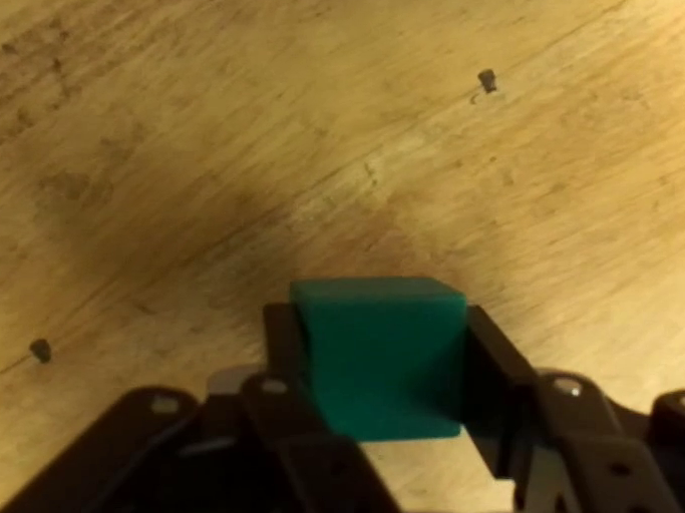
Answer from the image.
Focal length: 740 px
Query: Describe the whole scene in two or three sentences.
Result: A dark gripper holds a teal-green block between its two fingers at the bottom of the view. Behind it is a worn, light brown wooden surface with visible grain, a diagonal seam and a couple of small dark marks.
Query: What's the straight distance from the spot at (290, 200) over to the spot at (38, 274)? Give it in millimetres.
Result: 68mm
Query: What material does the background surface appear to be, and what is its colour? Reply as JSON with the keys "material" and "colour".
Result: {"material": "wood", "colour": "light brown"}
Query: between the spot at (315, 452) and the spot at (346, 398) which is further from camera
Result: the spot at (346, 398)
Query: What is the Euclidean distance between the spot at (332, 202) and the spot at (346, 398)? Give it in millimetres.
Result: 63mm
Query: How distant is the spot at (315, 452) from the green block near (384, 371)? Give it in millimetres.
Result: 57mm
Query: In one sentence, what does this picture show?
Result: It shows a black gripper grasping a green block above a wooden surface.
